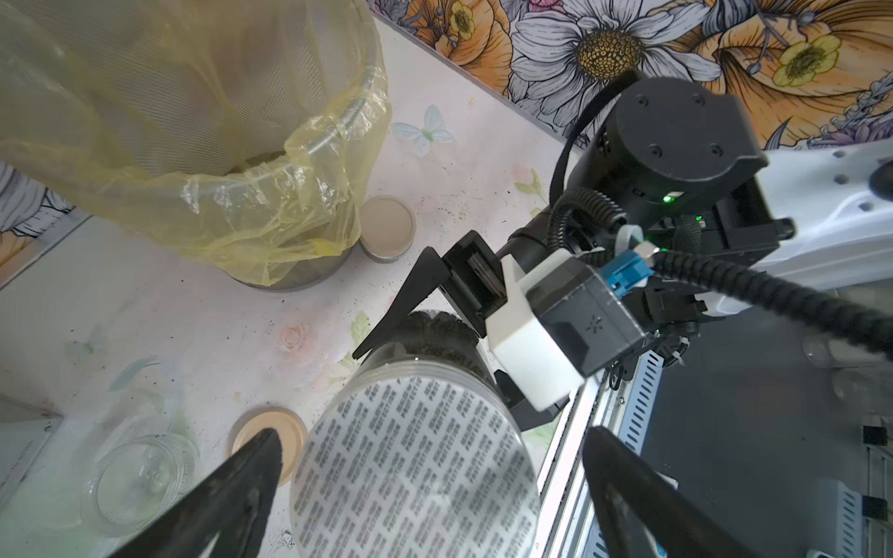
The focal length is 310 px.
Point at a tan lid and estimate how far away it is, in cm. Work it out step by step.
Pixel: (386, 215)
Edge pixels: (387, 195), (387, 262)
Apparent size = 262 - 195 = 67 px
Physical size ≈ 8.7 cm
Depth = focal length * physical size / apparent size = 310 * 8.7 / 67 = 40.3 cm
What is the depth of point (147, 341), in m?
0.393
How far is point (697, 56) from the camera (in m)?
0.483
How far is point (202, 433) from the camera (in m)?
0.372
